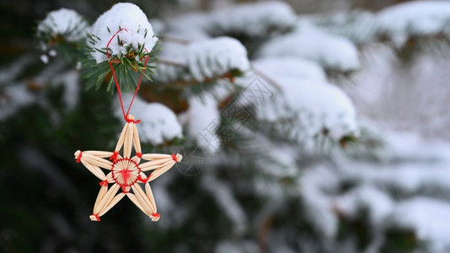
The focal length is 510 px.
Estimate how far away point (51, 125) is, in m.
0.437
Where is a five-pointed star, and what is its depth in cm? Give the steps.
Pixel: (125, 173)
Edge pixels: (89, 216), (179, 153)
Apparent span = √((179 − 89)² + (216 − 153)²) = 110 px
Real span ≈ 6.2 cm
Distance = focal length × real span / apparent span = 510 × 6.2 / 110 = 28.7 cm
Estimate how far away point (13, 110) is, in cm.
42.6
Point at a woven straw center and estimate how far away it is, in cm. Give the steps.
Pixel: (125, 172)
Edge pixels: (115, 162), (136, 181)
Apparent span = √((136 − 115)² + (181 − 162)²) = 28 px
Real span ≈ 1.6 cm
Distance = focal length × real span / apparent span = 510 × 1.6 / 28 = 29.1 cm
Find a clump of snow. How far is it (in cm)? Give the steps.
Pixel: (314, 48)
Edge pixels: (263, 45), (357, 55)
Apparent span = √((357 − 263)² + (55 − 45)²) = 95 px
Real span ≈ 9.1 cm
Distance = focal length × real span / apparent span = 510 × 9.1 / 95 = 48.9 cm
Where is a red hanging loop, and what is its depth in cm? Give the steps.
Pixel: (117, 83)
Edge pixels: (118, 30), (131, 121)
Apparent span = √((131 − 118)² + (121 − 30)²) = 92 px
Real span ≈ 5.2 cm
Distance = focal length × real span / apparent span = 510 × 5.2 / 92 = 28.8 cm
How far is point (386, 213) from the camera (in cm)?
56.2
